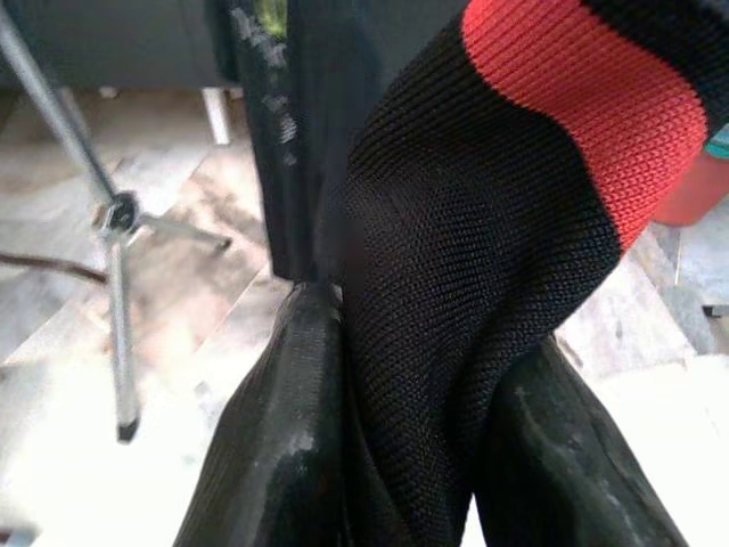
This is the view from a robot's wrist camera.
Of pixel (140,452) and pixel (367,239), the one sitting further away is pixel (140,452).
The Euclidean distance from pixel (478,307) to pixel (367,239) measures 1.9 centimetres.
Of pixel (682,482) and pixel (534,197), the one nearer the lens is pixel (534,197).
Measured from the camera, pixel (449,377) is 6.1 centimetres away.
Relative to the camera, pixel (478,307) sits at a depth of 6.2 centimetres.
